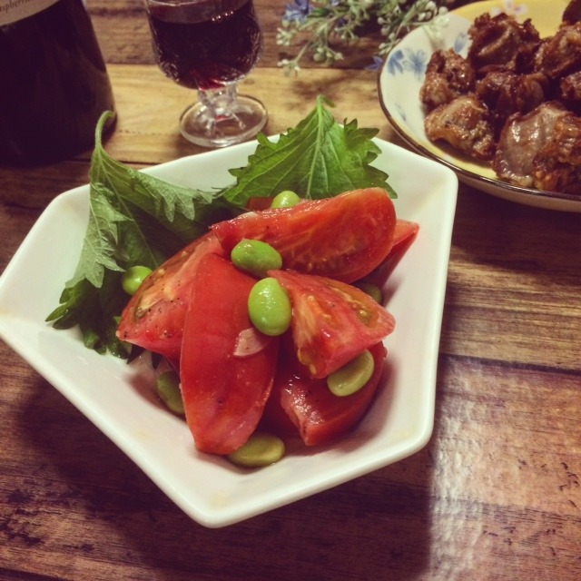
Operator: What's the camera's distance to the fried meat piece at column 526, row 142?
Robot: 32.1cm from the camera.
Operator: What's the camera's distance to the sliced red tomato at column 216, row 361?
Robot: 24.5cm from the camera.
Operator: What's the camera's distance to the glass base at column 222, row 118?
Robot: 39.7cm from the camera.
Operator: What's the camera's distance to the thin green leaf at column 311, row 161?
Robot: 29.5cm from the camera.
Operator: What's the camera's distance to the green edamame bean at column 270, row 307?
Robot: 24.4cm from the camera.
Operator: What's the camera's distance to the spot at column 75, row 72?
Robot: 36.0cm from the camera.
